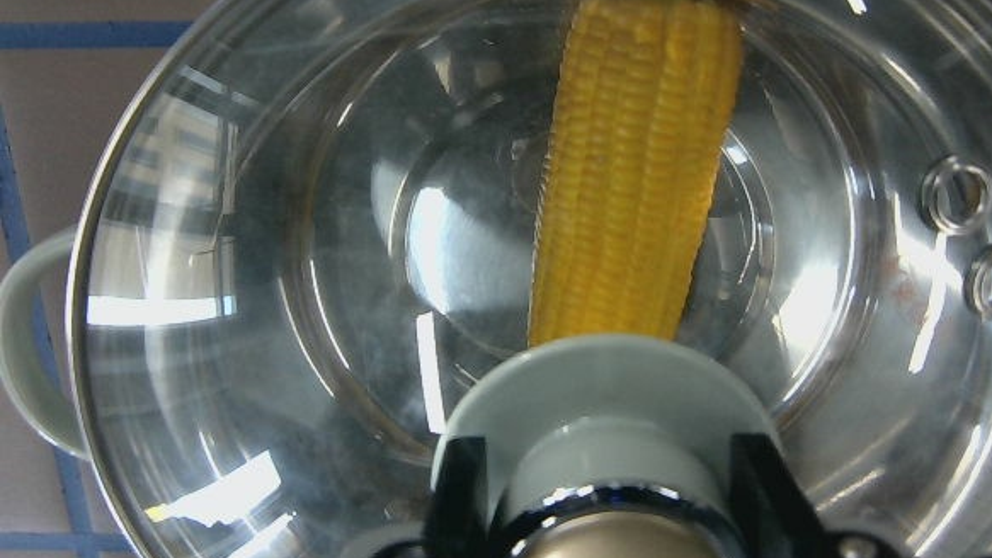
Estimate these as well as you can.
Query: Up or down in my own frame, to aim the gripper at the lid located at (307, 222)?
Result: up
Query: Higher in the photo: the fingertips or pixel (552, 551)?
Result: the fingertips
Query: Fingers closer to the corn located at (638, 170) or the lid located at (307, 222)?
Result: corn
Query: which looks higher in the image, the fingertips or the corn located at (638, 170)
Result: the corn located at (638, 170)
